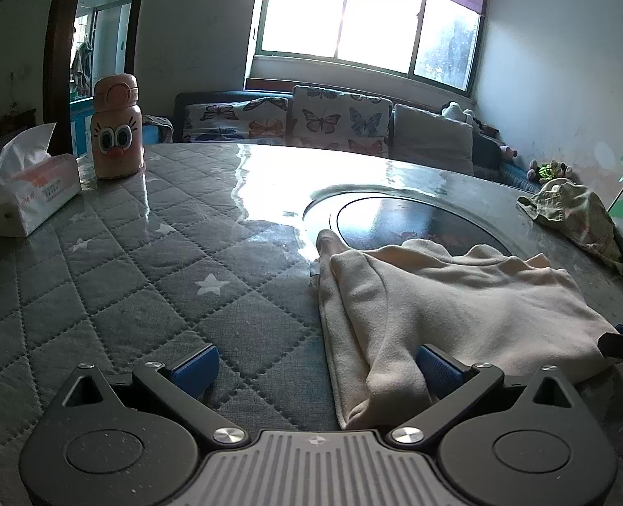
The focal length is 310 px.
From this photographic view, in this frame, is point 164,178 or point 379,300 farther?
point 164,178

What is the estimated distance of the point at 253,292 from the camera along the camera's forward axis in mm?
205

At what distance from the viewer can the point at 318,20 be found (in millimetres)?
2084

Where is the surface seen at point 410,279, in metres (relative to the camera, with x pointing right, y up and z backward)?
(0.065, -0.017, -0.194)

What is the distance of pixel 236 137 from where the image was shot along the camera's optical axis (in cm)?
152.5

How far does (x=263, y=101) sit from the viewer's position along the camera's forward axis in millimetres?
1589

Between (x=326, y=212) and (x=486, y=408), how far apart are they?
28.5 centimetres

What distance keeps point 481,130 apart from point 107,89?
2.364 meters

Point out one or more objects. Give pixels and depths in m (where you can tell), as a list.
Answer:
- pink cartoon-eyed bottle (117, 128): 0.327 m
- quilted table cover (123, 281): 0.194 m
- tissue box (31, 191)
- dark round inset plate (399, 218): 0.354 m
- crumpled patterned garment (576, 218): 0.419 m
- folded cream garment (460, 301): 0.187 m

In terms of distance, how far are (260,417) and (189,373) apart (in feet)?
0.152

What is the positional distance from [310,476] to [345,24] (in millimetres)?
2919

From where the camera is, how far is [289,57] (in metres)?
2.136

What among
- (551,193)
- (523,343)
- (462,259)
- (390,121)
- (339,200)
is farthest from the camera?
(390,121)

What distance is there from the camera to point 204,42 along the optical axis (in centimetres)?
151.0

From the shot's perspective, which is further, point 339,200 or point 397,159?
point 397,159

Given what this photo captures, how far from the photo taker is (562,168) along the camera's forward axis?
4.699 feet

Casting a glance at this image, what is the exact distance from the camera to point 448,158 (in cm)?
178.5

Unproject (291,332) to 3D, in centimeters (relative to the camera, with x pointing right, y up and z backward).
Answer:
(-1.2, -4.7, -18.0)
